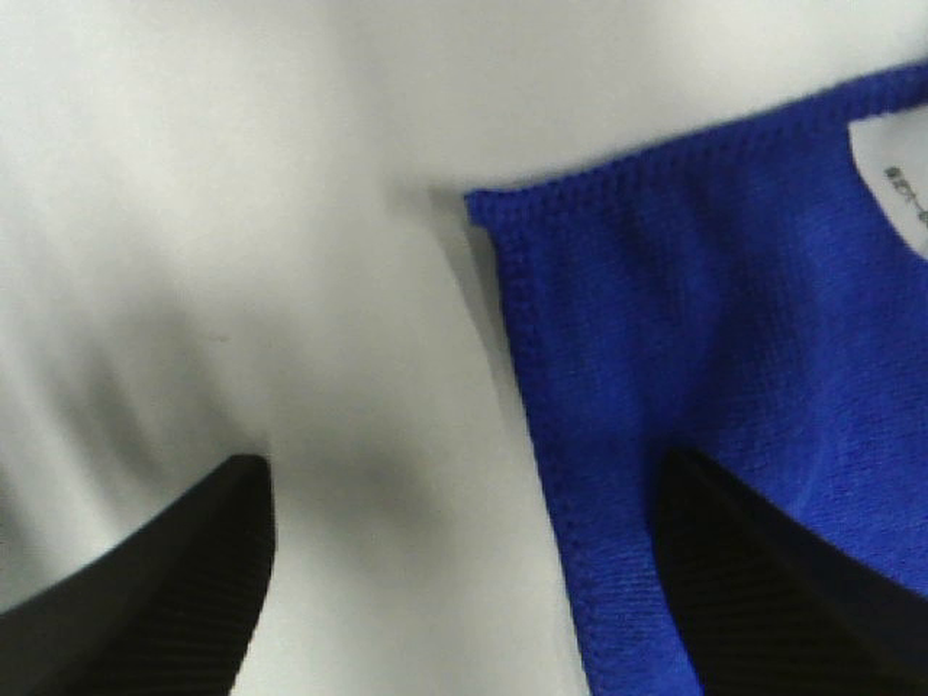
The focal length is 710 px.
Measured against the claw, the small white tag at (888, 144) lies right.
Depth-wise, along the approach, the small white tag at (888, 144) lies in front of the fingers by 1 cm.
